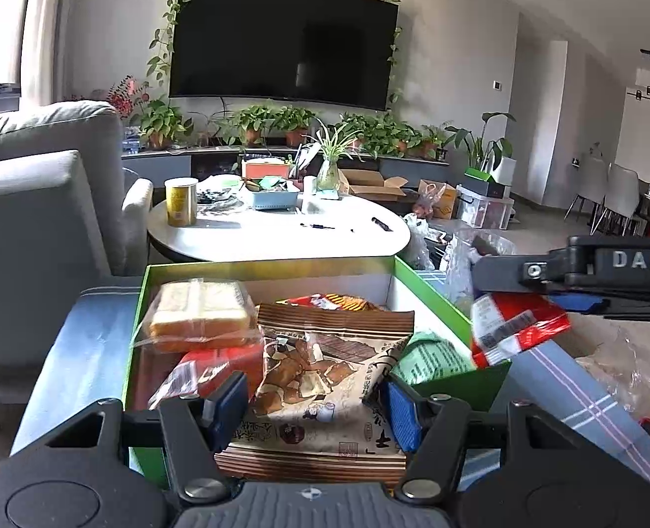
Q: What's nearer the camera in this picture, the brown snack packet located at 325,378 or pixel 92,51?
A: The brown snack packet located at 325,378 is nearer the lens.
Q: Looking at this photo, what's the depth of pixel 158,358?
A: 0.23 m or so.
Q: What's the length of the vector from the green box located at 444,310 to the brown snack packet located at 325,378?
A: Roughly 0.22 m in a straight line.
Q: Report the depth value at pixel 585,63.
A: Around 3.12 m.
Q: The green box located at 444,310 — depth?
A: Approximately 0.33 m.
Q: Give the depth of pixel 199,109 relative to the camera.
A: Roughly 2.19 m.
